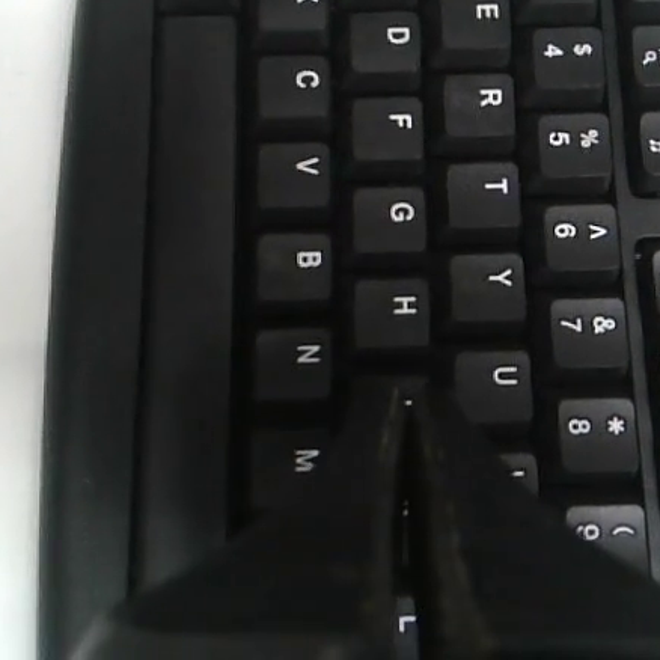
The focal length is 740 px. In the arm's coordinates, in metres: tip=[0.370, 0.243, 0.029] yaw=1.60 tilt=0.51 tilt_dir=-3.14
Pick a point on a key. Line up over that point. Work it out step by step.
Key: at (294, 357)
Where the gripper would land: (402, 463)
Error right in the image ≈ -0.020 m
Error up in the image ≈ 0.020 m
Image right, in the arm's axes = (cos(yaw), sin(yaw)) = (cos(1.60), sin(1.60)) = (-0.029, 1.000)
Image up, in the arm's axes = (-sin(yaw), cos(yaw)) = (-1.000, -0.029)
Move = error right × image right + error up × image up = -0.020 × (-0.029, 1.000) + 0.020 × (-1.000, -0.029) = (-0.019, -0.021) m
New position = tip + move = (0.370, 0.243) + (-0.019, -0.021) = (0.351, 0.222) m
Distance to move = √((-0.019)² + (-0.021)²) = 0.028 m
Lined up before moving (within 0.02 m)? 0.028 ≥ 0.02, so no
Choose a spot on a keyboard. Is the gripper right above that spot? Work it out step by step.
Keyboard: at (448, 161)
Where the gripper would land: (402, 463)
Error right in the image ≈ 0.009 m
Error up in the image ≈ 0.060 m
Image right, in the arm's axes = (cos(yaw), sin(yaw)) = (cos(1.60), sin(1.60)) = (-0.029, 1.000)
Image up, in the arm's axes = (-sin(yaw), cos(yaw)) = (-1.000, -0.029)
Move = error right × image right + error up × image up = 0.009 × (-0.029, 1.000) + 0.060 × (-1.000, -0.029) = (-0.060, 0.007) m
New position = tip + move = (0.370, 0.243) + (-0.060, 0.007) = (0.310, 0.250) m
Distance to move = √((-0.060)² + 0.007²) = 0.060 m
Lined up (within 0.02 m)? 0.060 ≥ 0.02, so no
